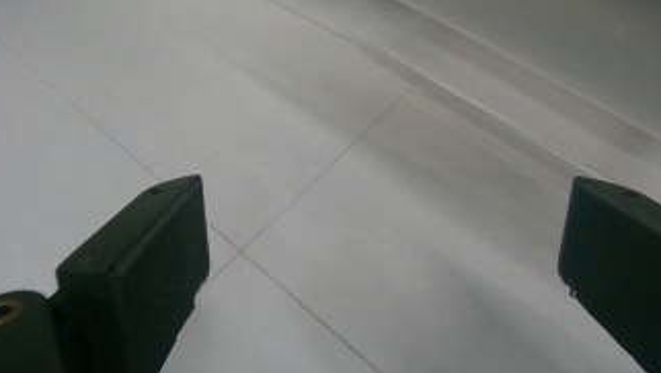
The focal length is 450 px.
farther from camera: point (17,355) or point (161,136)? Point (161,136).
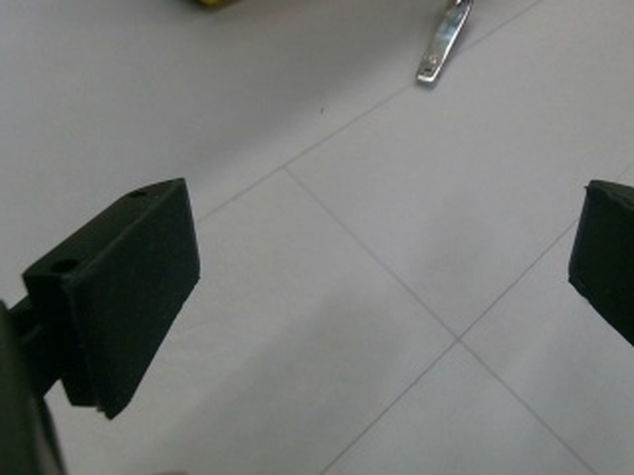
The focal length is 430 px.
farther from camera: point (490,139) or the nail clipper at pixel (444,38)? The nail clipper at pixel (444,38).
